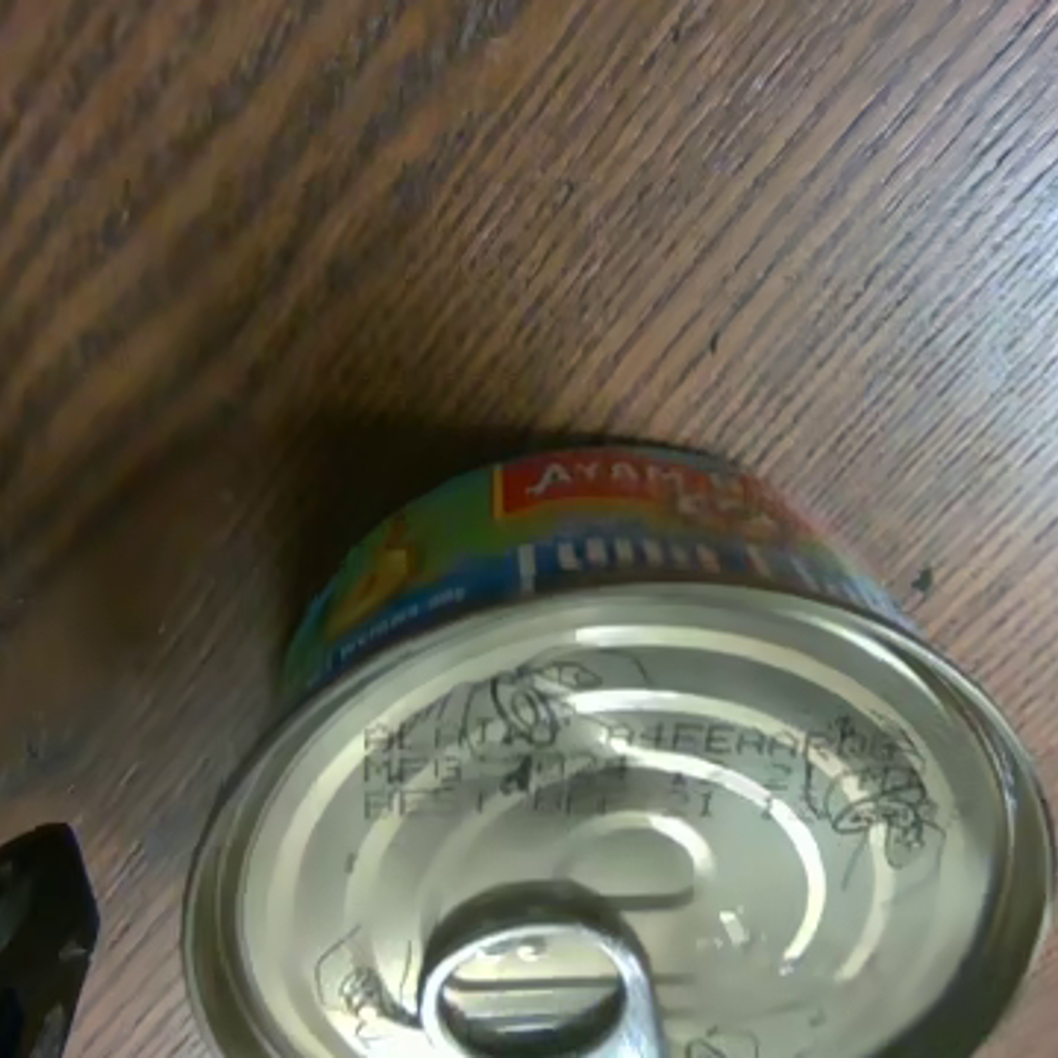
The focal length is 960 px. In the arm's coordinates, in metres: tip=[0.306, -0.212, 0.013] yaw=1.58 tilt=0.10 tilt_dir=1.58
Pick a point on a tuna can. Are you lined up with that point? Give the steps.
Tuna can: pixel (636, 715)
Going straight down, the gripper lands at: (589, 876)
Offset right in the image ≈ 0.002 m
Offset up in the image ≈ 0.025 m
Image right, in the arm's axes = (cos(yaw), sin(yaw)) = (cos(1.58), sin(1.58)) = (-0.009, 1.000)
Image up, in the arm's axes = (-sin(yaw), cos(yaw)) = (-1.000, -0.009)
Move = offset right × image right + offset up × image up = 0.002 × (-0.009, 1.000) + 0.025 × (-1.000, -0.009) = (-0.025, 0.002) m
New position = tip + move = (0.306, -0.212) + (-0.025, 0.002) = (0.281, -0.210) m
Length of the move = √((-0.025)² + 0.002²) = 0.025 m
Lined up (within 0.02 m)? 0.025 ≥ 0.02, so no
